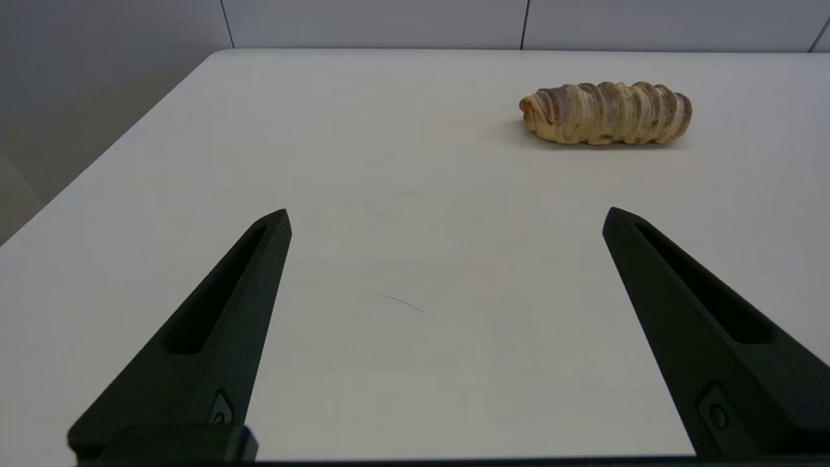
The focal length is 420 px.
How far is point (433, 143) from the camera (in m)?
0.393
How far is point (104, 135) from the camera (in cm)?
65.1
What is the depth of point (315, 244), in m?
0.288
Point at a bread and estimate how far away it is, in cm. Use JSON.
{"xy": [635, 114], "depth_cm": 36.7}
